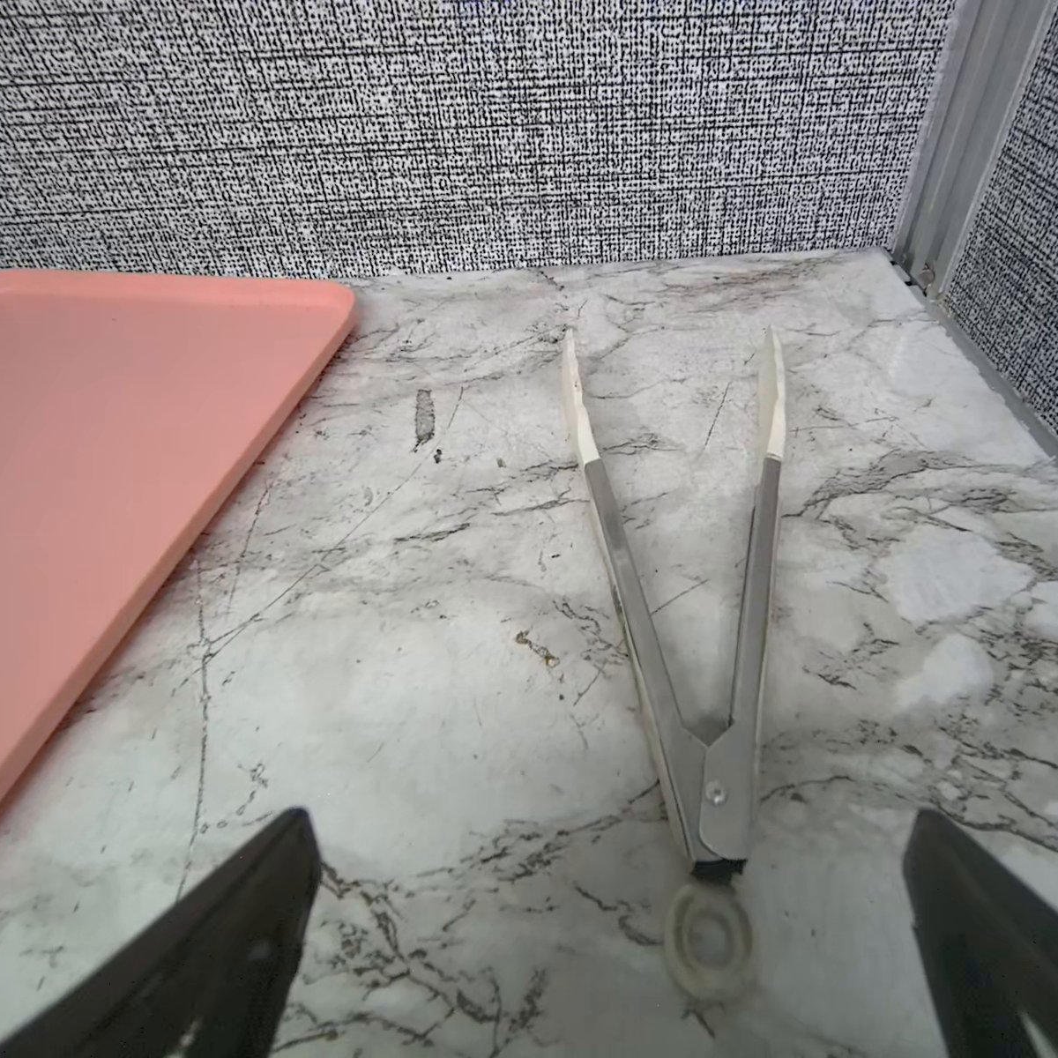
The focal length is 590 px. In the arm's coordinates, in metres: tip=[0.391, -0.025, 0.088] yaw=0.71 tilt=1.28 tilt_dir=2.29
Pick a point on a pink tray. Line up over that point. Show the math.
Pink tray: pixel (33, 431)
Spot straight below the gripper: (617, 964)
Error right in the image ≈ -0.280 m
Error up in the image ≈ 0.200 m
Image right, in the arm's axes = (cos(yaw), sin(yaw)) = (cos(0.71), sin(0.71)) = (0.758, 0.652)
Image up, in the arm's axes = (-sin(yaw), cos(yaw)) = (-0.652, 0.758)
Move = error right × image right + error up × image up = -0.280 × (0.758, 0.652) + 0.200 × (-0.652, 0.758) = (-0.343, -0.031) m
Target = tip + move = (0.391, -0.025) + (-0.343, -0.031) = (0.048, -0.056) m
Length of the move = √((-0.343)² + (-0.031)²) = 0.344 m
Lined up before moving (within 0.02 m)? 0.344 ≥ 0.02, so no
